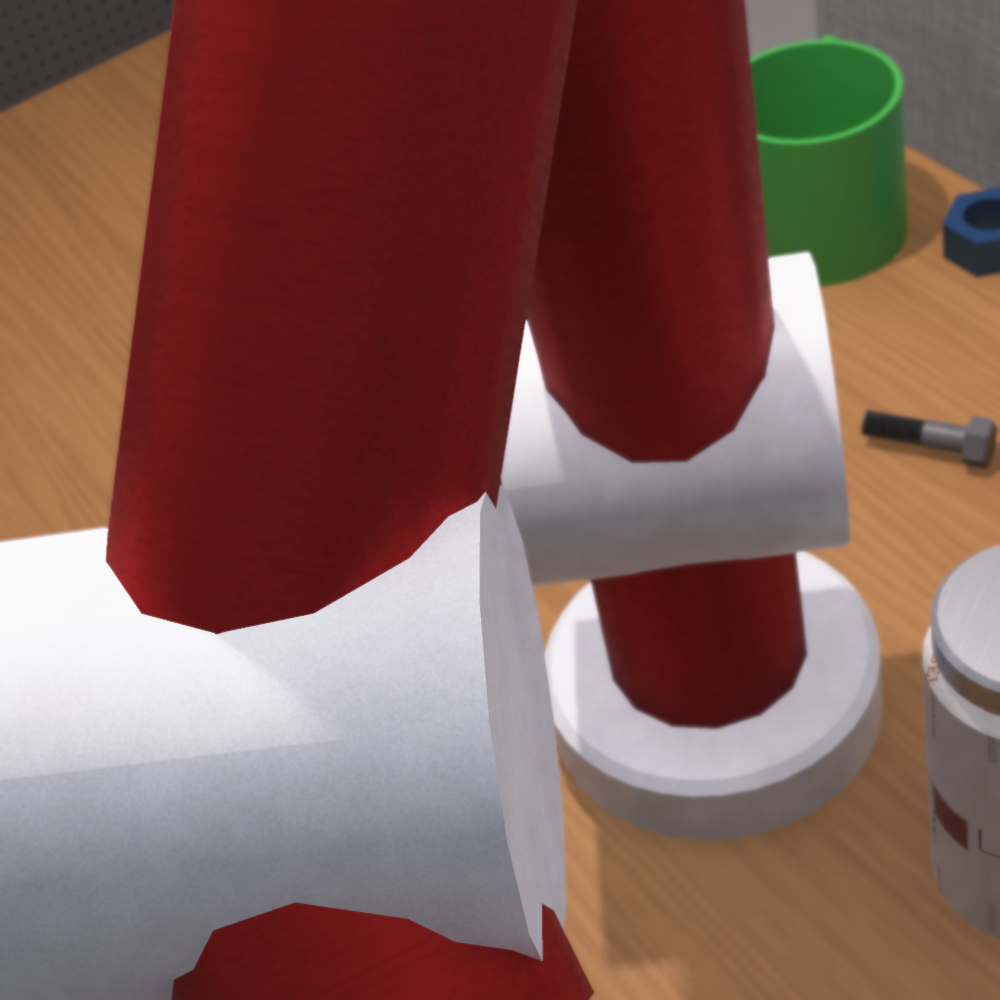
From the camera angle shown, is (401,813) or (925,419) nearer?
(401,813)

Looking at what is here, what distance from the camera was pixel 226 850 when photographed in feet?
1.05

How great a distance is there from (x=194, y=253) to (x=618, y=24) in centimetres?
13.7

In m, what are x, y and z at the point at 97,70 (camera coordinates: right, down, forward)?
(-0.251, -0.267, 1.152)

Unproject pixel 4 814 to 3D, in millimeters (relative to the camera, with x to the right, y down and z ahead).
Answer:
(-87, 55, 324)

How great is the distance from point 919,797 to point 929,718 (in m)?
0.10

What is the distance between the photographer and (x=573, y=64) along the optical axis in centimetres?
42.3

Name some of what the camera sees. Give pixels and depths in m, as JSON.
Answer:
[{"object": "mug", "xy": [838, 174], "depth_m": 0.832}]

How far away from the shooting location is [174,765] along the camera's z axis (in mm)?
319

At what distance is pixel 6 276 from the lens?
39.77 inches

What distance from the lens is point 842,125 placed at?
0.90 metres

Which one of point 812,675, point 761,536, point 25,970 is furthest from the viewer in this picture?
point 812,675

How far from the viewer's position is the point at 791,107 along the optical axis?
0.90m

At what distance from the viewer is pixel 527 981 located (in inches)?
12.98

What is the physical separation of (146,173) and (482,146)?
774 mm

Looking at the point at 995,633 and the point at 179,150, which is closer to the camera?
the point at 179,150

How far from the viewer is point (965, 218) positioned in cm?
86.9

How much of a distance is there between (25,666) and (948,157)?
1.24m
